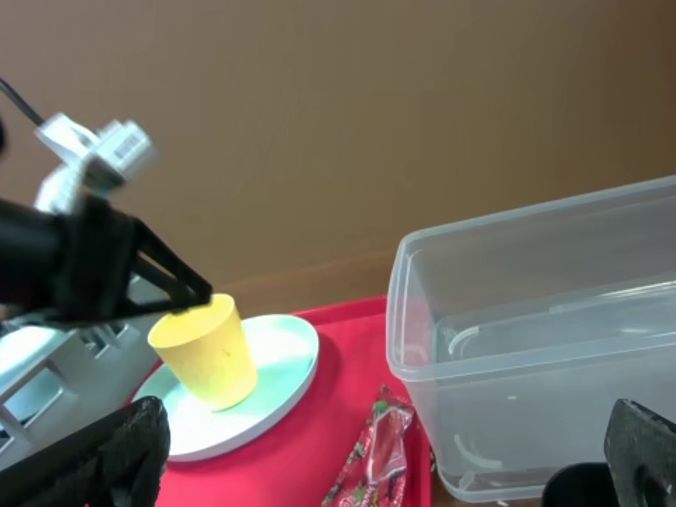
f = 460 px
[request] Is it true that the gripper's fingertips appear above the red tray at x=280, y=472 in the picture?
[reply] Yep.
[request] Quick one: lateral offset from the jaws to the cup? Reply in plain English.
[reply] From here, 6.0 in left.
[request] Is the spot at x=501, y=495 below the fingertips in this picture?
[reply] Yep.
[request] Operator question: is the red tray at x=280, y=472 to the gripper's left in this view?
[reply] yep
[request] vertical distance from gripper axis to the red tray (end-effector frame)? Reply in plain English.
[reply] Nudge it 8.3 in down.
